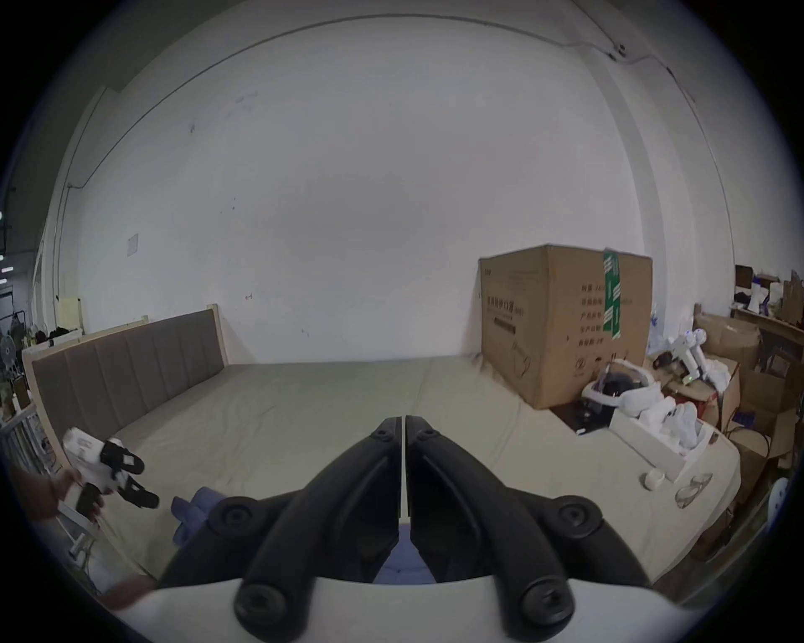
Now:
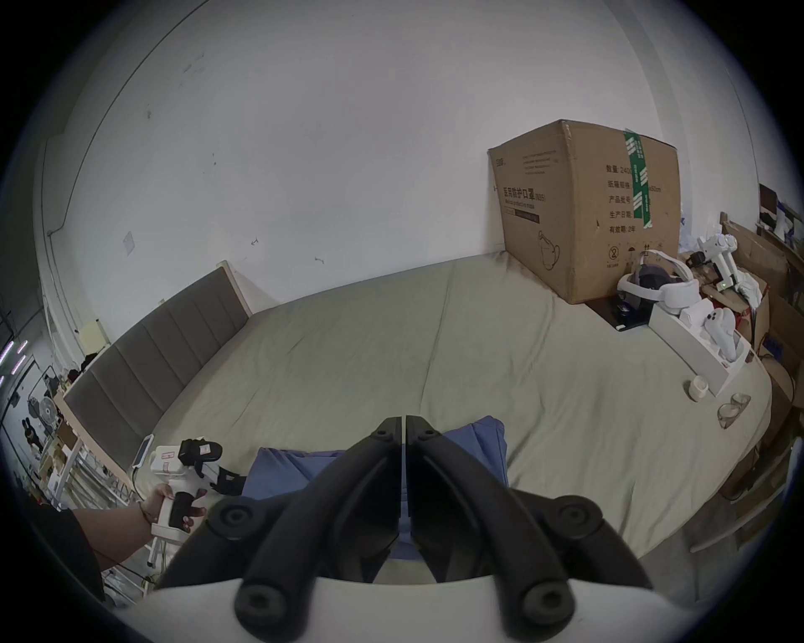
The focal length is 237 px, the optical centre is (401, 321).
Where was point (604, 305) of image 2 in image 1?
[568, 410]
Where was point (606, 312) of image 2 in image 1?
[568, 417]
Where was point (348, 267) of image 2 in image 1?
[331, 345]
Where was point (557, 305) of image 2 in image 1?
[522, 410]
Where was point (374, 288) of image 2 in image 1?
[352, 372]
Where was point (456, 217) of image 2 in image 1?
[439, 317]
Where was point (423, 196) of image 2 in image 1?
[413, 294]
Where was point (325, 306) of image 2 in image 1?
[303, 378]
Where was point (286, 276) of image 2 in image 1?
[270, 338]
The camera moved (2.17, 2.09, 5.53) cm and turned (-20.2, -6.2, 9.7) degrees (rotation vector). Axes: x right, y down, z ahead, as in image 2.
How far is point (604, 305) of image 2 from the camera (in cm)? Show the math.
Same point in image 1: (568, 410)
Lens distortion: too large to triangulate
Depth ≈ 51.2 cm
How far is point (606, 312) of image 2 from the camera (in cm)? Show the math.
Same point in image 1: (568, 417)
Lens distortion: too large to triangulate
Depth ≈ 48.4 cm
